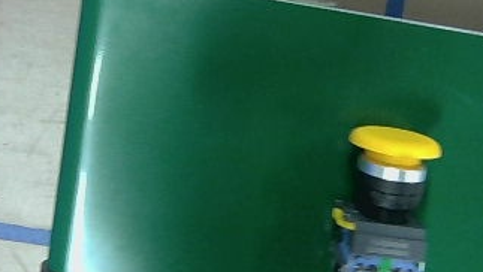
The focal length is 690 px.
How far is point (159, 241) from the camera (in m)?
0.335
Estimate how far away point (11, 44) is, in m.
0.392
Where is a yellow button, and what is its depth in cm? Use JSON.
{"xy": [389, 145], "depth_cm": 31.1}
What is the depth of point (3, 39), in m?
0.392
